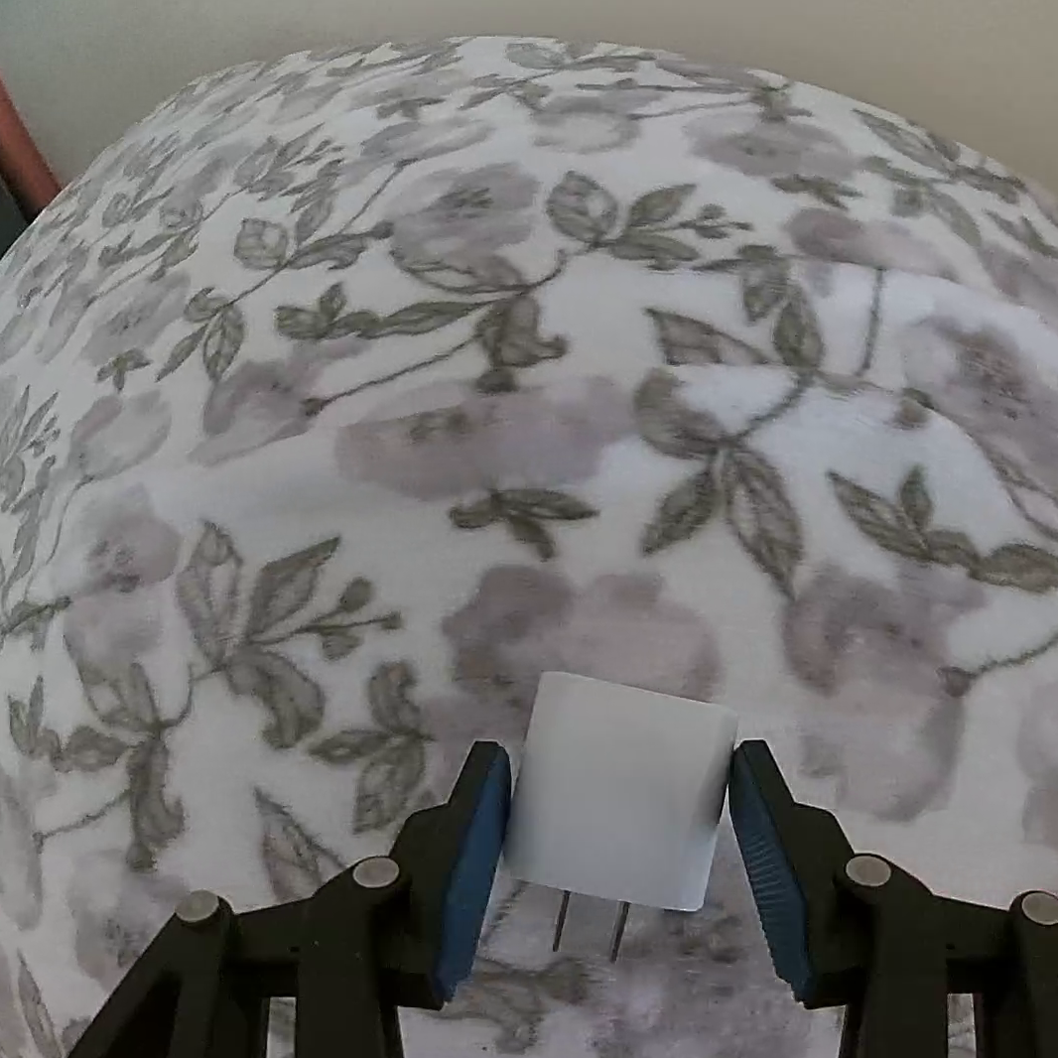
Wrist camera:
Input: Which is the more distant of the white plug at x=618, y=795 and the floral bedspread at x=398, y=383?
Output: floral bedspread
Input: Would you mind estimating how wide the white plug at x=618, y=795 is? Report lengths in millimeters.
Output: 42
Input: I'd like to know the distance between the white plug at x=618, y=795 and the floral bedspread at x=398, y=383. Report lengths in millimeters.
Output: 141
